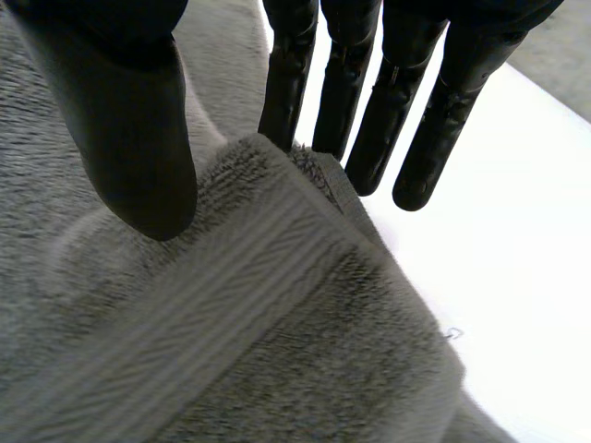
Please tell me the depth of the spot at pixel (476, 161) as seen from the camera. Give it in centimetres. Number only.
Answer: 41.2
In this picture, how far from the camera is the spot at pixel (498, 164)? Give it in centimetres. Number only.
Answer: 42.1
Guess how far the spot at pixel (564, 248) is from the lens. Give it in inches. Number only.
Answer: 14.9
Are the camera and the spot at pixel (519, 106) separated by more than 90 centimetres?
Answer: nope
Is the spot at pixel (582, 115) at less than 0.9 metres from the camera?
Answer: yep
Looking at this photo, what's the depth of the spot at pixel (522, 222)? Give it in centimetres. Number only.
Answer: 38.2
